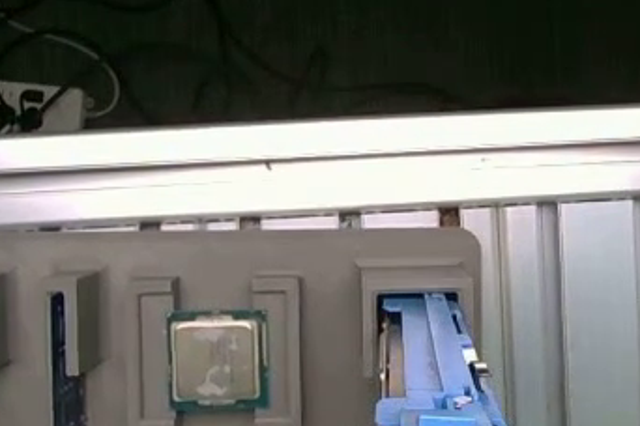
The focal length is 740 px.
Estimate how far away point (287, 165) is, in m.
0.29
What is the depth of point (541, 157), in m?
0.30
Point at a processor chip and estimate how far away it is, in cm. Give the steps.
Pixel: (216, 348)
Endpoints: (216, 313), (219, 408)
Apparent size = √((219 - 216)² + (408 - 313)²) = 95 px
Actual size ≈ 3.6 cm
Distance from the camera = focal length × actual size / apparent size = 740 × 3.6 / 95 = 28.0 cm
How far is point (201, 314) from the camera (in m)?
0.28
